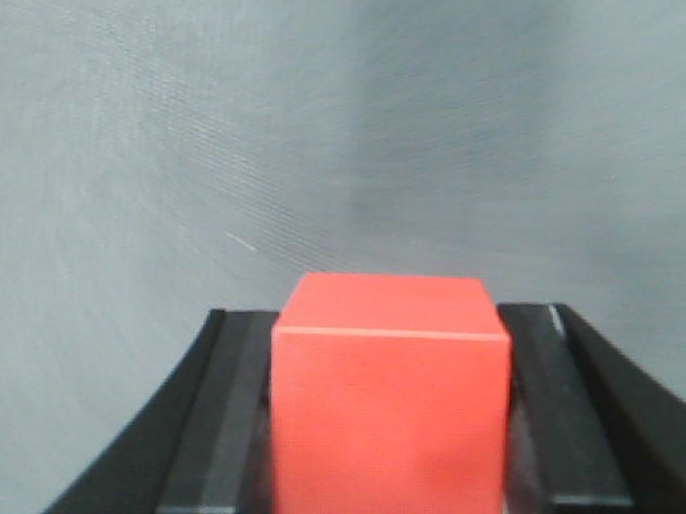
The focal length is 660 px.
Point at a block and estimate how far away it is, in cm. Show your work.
Position in the image: (390, 396)
Opposite edges: (270, 393), (509, 393)
Apparent size = 509 - 270 = 239 px
Real size: about 3.5 cm
Depth = focal length * real size / apparent size = 660 * 3.5 / 239 = 9.7 cm
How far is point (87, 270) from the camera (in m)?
0.194
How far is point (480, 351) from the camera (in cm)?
9.6
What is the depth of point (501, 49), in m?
0.193
